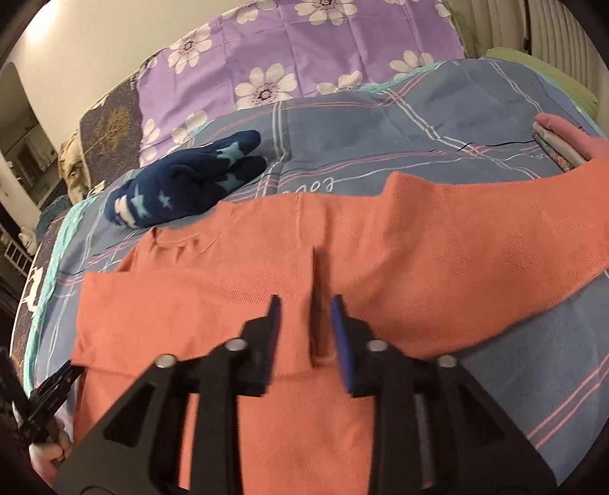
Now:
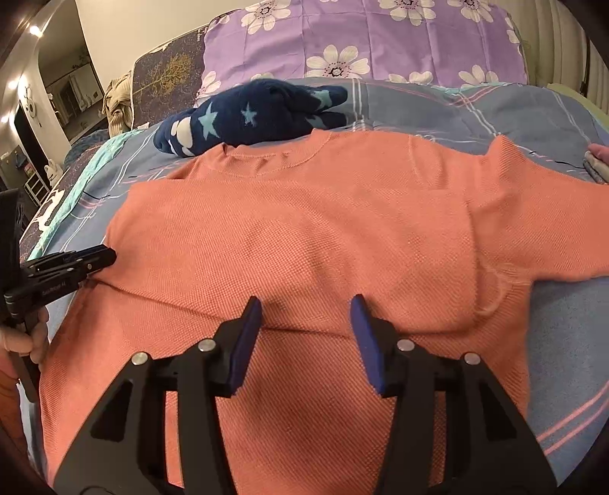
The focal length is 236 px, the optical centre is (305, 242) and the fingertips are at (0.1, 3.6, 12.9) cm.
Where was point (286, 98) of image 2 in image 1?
[191, 174]
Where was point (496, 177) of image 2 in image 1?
[385, 230]
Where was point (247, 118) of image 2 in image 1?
[163, 203]
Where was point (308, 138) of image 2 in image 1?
[215, 212]
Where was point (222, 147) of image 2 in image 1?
[153, 233]
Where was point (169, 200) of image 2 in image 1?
[118, 294]
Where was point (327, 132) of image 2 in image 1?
[230, 203]
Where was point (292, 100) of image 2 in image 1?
[199, 172]
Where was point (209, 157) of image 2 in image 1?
[143, 246]
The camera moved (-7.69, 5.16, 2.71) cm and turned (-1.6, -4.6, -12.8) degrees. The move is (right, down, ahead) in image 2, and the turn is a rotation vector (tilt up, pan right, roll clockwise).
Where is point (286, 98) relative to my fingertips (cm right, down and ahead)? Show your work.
Same point in image 1: (191, 174)
Lens distortion: too large to triangulate
Estimated depth ≈ 24.9 cm
Right of the camera ≈ -2.3 cm
Down from the camera ≈ -17.7 cm
Offset = (right, down, depth) - fingertips = (-2.3, -17.7, 24.9) - (0.1, 3.6, 12.9) = (-2.4, -21.3, 12.0) cm
Between the fingers? no
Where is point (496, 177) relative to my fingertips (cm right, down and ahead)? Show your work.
Same point in image 1: (385, 230)
Lens distortion: too large to triangulate
Estimated depth ≈ 13.2 cm
Right of the camera ≈ 14.8 cm
Down from the camera ≈ -5.0 cm
Offset = (right, down, depth) - fingertips = (14.8, -5.0, 13.2) - (0.1, 3.6, 12.9) = (14.7, -8.6, 0.3) cm
Between the fingers? no
